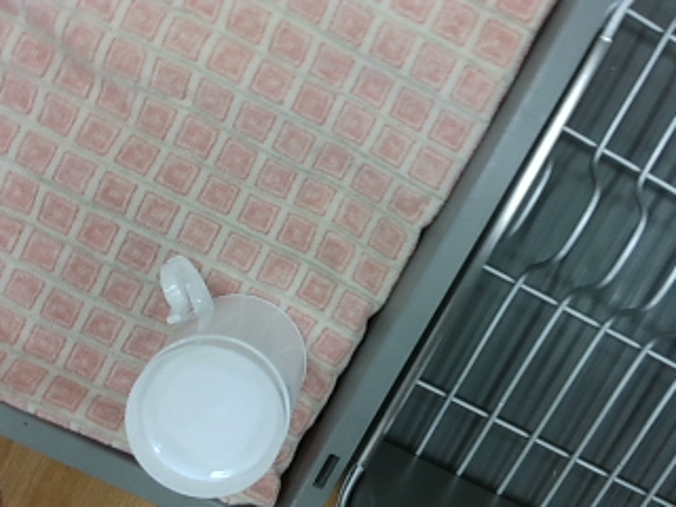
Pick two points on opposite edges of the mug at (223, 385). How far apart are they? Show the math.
True size ~ 6.4 cm
Endpoints: (146, 366), (294, 404)
Apparent size = sqrt((294 - 146)**2 + (404 - 366)**2) = 153 px
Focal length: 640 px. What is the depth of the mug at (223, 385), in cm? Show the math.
Distance from the camera = focal length * true size / apparent size = 640 * 6.4 / 153 = 26.8 cm
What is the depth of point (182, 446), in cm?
27.3
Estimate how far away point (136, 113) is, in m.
0.33
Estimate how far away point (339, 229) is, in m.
0.34
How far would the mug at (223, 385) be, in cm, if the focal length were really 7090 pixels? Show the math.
Distance from the camera = focal length * true size / apparent size = 7090 * 6.4 / 153 = 296.6 cm
